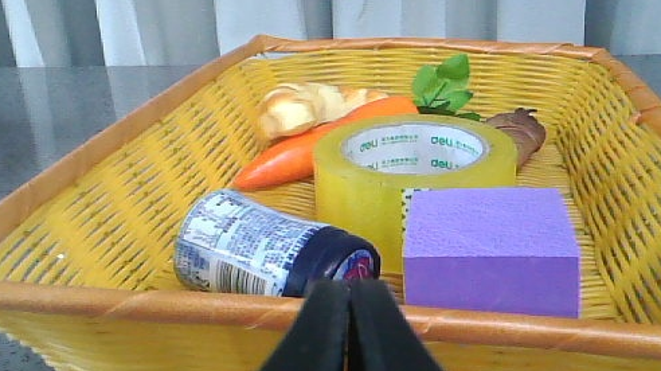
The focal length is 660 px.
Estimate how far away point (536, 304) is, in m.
0.229
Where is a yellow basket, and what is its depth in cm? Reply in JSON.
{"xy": [85, 210], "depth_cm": 30.3}
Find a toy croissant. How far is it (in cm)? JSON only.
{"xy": [300, 105], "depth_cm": 43.9}
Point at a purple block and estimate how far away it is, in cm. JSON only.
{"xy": [493, 248], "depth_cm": 22.7}
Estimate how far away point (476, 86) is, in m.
0.507
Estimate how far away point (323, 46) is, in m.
0.528
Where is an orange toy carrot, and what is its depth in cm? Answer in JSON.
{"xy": [280, 163], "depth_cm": 42.0}
